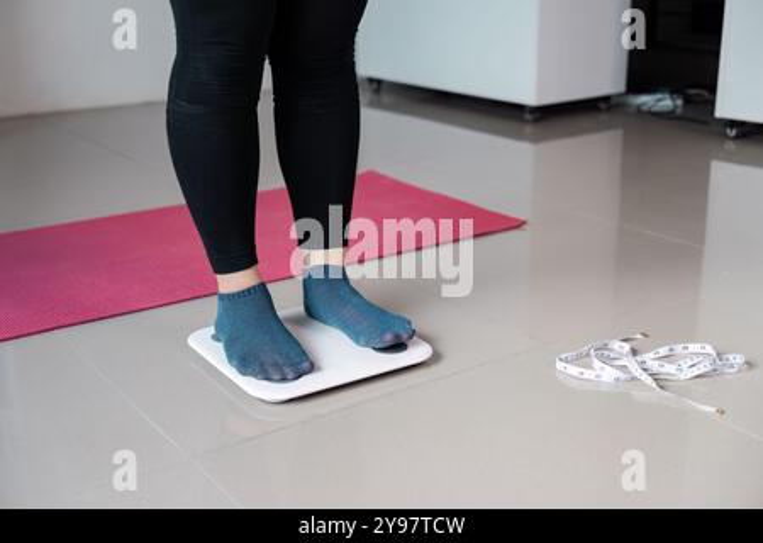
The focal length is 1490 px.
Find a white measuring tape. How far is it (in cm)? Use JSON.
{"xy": [650, 363], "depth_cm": 232.0}
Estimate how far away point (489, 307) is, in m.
2.591
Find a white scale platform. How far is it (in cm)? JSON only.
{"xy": [321, 352], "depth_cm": 233.2}
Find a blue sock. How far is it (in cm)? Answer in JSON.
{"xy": [351, 309], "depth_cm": 236.1}
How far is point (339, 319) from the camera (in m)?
2.370
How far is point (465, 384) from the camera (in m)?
2.289
